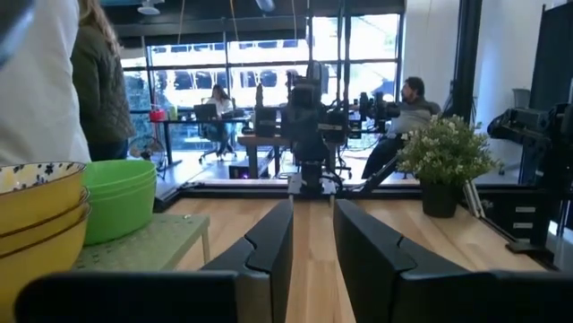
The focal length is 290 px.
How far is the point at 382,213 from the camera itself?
0.669 meters

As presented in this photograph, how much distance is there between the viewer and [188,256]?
503mm

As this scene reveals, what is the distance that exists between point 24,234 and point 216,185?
709mm

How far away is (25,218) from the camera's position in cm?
15.7

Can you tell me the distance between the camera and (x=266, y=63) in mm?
3911

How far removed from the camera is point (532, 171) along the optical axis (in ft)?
2.469

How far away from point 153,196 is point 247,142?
1.740 meters

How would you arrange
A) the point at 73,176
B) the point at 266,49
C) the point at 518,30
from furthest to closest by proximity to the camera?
the point at 266,49
the point at 518,30
the point at 73,176

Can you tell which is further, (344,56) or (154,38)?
(154,38)

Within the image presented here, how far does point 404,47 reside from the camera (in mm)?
3420

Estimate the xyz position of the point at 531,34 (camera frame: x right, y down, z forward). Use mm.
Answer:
(2203, -1176, 2604)

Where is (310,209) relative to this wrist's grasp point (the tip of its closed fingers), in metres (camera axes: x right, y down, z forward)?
(0.042, 0.089, 0.589)

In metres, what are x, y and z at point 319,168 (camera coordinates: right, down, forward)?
(0.080, 0.010, 0.760)

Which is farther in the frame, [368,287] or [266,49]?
[266,49]

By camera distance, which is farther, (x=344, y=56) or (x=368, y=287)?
(x=344, y=56)

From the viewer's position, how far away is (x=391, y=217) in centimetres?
63.9

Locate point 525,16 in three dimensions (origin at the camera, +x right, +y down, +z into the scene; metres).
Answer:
(2.181, -1.360, 2.646)

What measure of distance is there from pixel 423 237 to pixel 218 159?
13.147 feet

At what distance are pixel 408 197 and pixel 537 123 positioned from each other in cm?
35.8

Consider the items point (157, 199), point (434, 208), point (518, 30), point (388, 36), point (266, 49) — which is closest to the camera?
point (434, 208)

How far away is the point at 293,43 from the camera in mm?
3821

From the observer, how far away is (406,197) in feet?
2.466

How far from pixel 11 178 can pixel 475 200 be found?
2.547 feet

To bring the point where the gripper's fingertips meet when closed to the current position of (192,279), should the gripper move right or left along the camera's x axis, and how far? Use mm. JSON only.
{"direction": "left", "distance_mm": 22}

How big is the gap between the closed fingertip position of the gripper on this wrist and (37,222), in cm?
16.2

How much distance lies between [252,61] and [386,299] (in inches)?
163.58

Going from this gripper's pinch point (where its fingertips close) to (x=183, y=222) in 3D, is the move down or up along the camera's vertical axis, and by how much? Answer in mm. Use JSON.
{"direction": "down", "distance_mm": 44}
